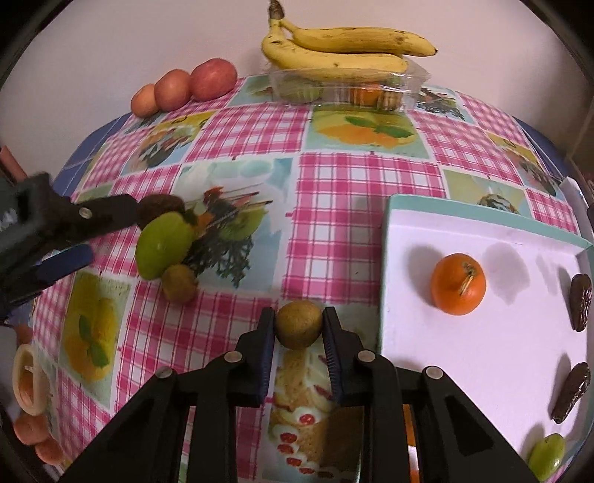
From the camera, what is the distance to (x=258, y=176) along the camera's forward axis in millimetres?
184

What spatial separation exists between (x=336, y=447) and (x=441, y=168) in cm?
22.7

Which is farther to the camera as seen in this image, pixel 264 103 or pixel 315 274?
pixel 264 103

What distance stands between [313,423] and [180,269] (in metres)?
0.126

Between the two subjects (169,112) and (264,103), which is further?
(169,112)

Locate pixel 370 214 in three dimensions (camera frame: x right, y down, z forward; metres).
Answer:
(0.054, -0.029, 0.157)

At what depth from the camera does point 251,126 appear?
0.219m

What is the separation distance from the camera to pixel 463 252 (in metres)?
0.133

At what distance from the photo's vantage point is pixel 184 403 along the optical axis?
0.062 metres

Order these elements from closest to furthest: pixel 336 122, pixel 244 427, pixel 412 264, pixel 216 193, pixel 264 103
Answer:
pixel 244 427 < pixel 412 264 < pixel 216 193 < pixel 336 122 < pixel 264 103

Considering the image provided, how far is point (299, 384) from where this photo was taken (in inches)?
4.58

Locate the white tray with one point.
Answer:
(482,352)

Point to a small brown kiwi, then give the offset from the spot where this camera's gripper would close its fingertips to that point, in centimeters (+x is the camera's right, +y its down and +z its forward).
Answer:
[299,323], offset (0.1, -0.3, -2.0)

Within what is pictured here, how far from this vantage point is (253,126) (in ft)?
0.718

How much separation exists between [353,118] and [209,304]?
0.745 feet

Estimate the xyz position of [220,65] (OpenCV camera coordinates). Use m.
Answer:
(-0.115, -0.290, 0.245)

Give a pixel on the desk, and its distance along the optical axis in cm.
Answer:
[356,178], 16.9 cm

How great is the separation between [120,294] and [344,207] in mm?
202

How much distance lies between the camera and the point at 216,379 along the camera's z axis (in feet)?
0.212

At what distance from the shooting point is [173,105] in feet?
0.946
